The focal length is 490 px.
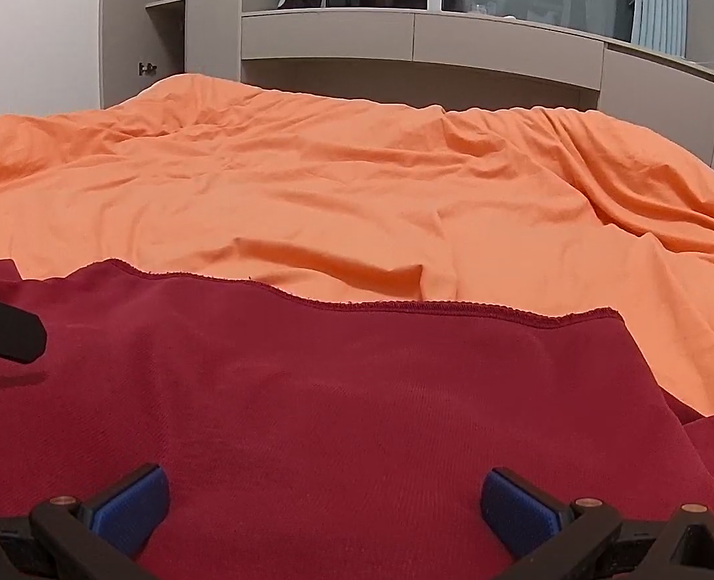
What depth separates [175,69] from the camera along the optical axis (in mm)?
2131

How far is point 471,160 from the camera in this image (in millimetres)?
788

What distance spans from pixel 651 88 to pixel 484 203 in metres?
1.320

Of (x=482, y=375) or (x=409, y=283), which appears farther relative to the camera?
(x=409, y=283)

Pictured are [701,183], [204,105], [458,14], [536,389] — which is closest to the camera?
[536,389]

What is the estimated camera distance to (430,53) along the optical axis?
1591 millimetres

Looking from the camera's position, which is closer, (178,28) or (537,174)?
(537,174)

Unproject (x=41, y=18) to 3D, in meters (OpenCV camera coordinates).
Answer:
(-1.151, -1.095, 1.370)

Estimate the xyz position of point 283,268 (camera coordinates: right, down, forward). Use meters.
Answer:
(-0.059, -0.018, 0.395)

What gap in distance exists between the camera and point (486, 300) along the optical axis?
1.216 ft

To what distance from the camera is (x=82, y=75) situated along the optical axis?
164.1 cm

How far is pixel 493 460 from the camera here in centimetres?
16.7

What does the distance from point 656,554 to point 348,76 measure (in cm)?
199.1

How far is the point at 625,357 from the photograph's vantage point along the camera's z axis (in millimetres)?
246

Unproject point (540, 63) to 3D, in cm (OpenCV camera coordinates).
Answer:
(63.5, -80.0, 148.7)

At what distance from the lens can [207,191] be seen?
63.2 centimetres

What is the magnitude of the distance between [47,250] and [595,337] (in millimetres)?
486

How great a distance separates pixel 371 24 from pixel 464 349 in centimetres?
168.2

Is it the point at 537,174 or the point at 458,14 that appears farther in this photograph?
the point at 458,14

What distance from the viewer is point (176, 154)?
907mm

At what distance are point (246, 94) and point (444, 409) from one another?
4.032 ft

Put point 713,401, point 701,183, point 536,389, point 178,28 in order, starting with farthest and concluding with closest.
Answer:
point 178,28 → point 701,183 → point 713,401 → point 536,389

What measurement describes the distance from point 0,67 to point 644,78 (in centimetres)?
223.1
